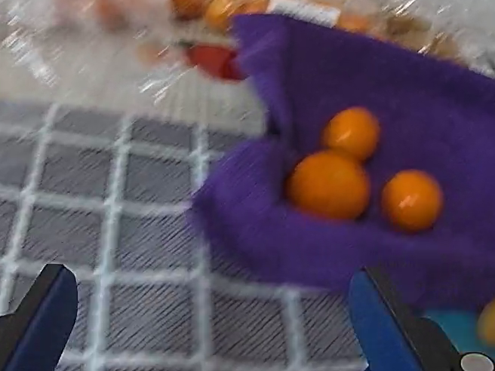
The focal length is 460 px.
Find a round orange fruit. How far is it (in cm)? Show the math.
Position in the image: (327, 184)
Opposite edges: (292, 172), (369, 198)
Span in pixels = sqrt((369 - 292)^2 + (198 - 172)^2) = 81 px
True span ≈ 4.1 cm
Distance = focal length * true span / span in pixels = 460 * 4.1 / 81 = 23.3 cm
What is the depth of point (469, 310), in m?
0.199
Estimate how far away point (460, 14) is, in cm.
38.8
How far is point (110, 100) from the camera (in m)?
0.264
